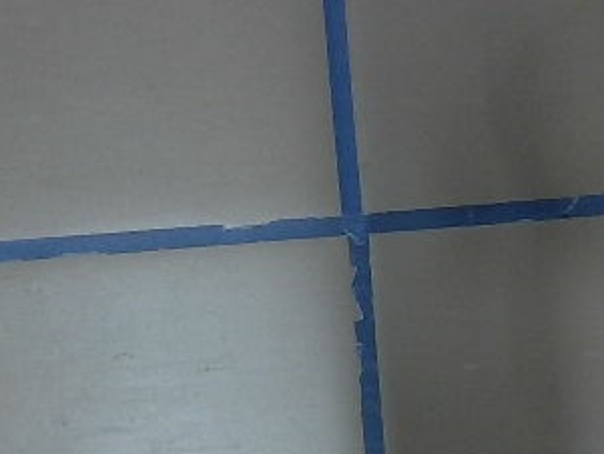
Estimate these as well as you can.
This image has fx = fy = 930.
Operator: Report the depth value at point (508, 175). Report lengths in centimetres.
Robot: Roughly 44.2 cm.
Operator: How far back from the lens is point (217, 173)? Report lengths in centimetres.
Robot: The depth is 44.8 cm.
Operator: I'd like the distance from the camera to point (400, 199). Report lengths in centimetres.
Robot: That's 44.5 cm.
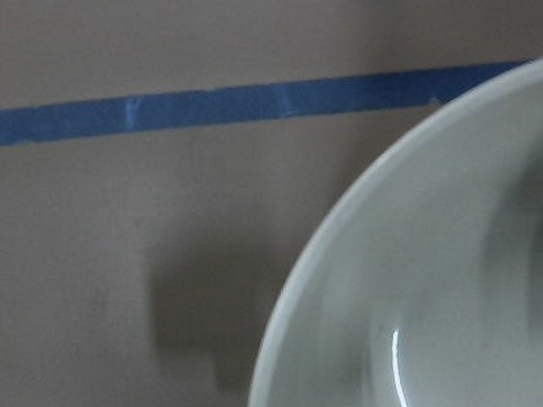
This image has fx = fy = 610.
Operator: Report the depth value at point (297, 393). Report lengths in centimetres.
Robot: Roughly 13.9 cm.
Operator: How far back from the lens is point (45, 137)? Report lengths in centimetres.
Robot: The depth is 17.6 cm.
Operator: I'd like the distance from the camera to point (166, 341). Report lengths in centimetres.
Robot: That's 18.1 cm.
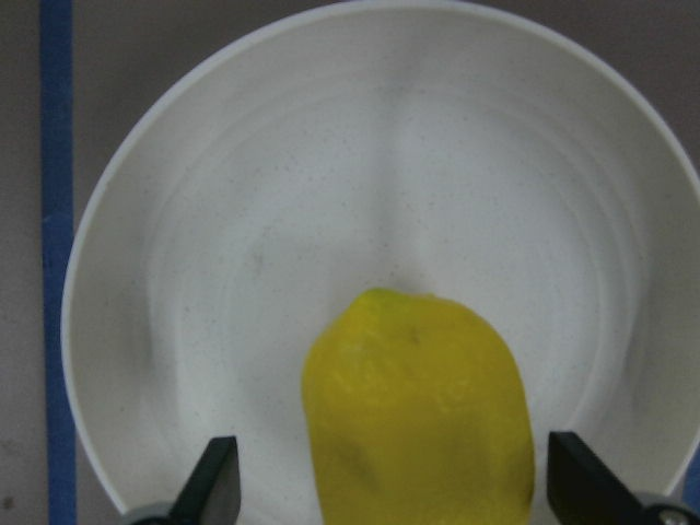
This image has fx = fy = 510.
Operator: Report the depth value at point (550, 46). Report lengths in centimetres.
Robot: Roughly 14.1 cm.
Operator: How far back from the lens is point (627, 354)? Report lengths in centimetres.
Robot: The depth is 17.3 cm.
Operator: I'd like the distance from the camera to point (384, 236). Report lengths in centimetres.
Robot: That's 16.8 cm.
